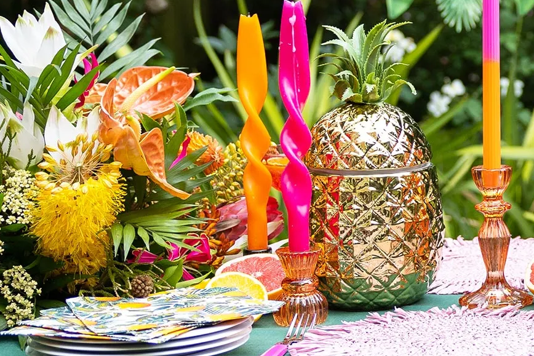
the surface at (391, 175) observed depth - 163 centimeters
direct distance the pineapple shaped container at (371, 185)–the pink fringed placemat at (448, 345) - 24 centimeters
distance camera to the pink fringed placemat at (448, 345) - 149 centimeters
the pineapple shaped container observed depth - 163 centimeters
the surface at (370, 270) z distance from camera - 164 centimeters
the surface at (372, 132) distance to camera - 165 centimeters
